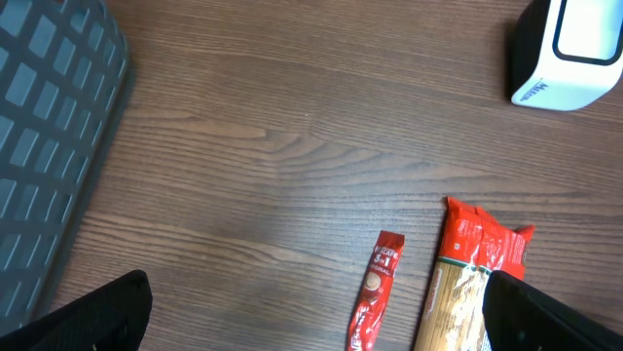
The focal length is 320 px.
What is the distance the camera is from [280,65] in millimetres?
373

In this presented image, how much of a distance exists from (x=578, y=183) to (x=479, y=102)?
0.477 ft

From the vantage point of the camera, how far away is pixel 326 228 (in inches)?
13.16

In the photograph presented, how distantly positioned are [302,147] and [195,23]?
20.2cm

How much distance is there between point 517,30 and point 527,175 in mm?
180

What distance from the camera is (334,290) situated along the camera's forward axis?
1.053 ft

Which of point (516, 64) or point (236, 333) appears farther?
point (516, 64)

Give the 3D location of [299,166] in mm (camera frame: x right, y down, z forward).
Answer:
(-16, -12, 347)

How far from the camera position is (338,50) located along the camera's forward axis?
1.253 feet

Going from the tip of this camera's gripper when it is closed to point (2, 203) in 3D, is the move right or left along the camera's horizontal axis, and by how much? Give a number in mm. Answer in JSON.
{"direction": "left", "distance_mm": 218}

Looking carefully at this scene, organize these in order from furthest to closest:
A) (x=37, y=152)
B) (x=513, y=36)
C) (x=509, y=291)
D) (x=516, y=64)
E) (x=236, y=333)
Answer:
1. (x=513, y=36)
2. (x=516, y=64)
3. (x=236, y=333)
4. (x=37, y=152)
5. (x=509, y=291)

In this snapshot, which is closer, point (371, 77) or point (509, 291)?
point (509, 291)

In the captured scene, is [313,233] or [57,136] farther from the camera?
[313,233]

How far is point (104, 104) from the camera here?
0.31m

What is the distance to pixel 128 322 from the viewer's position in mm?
84

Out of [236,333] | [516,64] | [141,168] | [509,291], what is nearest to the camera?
[509,291]

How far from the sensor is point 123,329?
8.3 centimetres

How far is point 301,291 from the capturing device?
1.047 feet

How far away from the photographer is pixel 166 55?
368 millimetres

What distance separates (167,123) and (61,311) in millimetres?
314

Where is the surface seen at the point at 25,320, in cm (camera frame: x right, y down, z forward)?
(-24.8, 12.4, 27.0)

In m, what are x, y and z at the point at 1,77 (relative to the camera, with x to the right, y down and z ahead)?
(-0.201, -0.064, 0.202)

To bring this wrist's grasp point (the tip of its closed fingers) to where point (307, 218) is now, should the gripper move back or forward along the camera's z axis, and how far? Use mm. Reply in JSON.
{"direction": "forward", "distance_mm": 240}

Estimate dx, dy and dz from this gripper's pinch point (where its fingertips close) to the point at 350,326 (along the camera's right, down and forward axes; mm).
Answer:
(37, 112, 212)

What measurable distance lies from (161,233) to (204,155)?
92 mm

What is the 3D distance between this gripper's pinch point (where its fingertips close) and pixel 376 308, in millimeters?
240

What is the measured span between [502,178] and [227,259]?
0.32 metres
